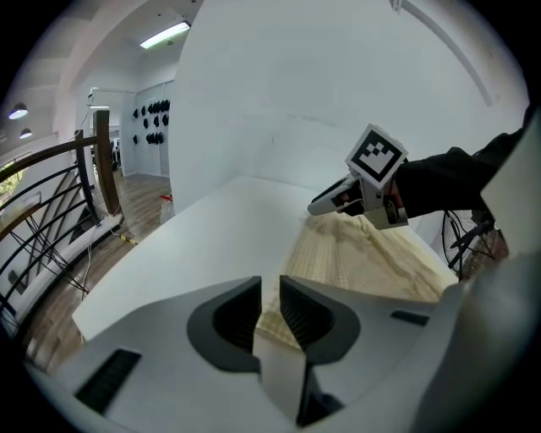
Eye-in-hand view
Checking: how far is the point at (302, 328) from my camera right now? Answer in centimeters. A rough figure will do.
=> Close to 8 centimeters.
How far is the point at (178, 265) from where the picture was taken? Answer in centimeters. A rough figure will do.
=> Close to 14 centimeters.
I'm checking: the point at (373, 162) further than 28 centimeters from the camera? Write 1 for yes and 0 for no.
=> 0
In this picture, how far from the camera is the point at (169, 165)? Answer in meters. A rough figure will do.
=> Estimated at 0.56 meters.
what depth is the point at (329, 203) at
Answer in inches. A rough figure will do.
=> Maybe 9 inches.
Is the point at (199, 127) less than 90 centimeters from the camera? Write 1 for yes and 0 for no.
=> 1
